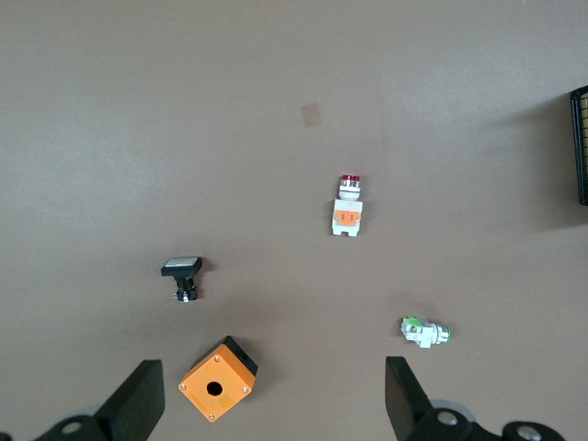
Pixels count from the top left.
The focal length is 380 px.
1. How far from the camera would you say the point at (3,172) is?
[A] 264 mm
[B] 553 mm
B
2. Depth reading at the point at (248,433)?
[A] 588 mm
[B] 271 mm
A
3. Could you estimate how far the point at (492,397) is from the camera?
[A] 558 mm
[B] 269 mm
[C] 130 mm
A
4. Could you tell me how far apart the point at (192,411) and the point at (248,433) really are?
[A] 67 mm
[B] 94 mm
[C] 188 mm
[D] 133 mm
B
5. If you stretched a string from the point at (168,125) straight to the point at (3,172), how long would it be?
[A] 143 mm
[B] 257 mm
B
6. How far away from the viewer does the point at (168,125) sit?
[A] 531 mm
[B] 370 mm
A
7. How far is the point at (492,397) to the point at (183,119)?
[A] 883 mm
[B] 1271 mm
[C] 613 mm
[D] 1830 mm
C
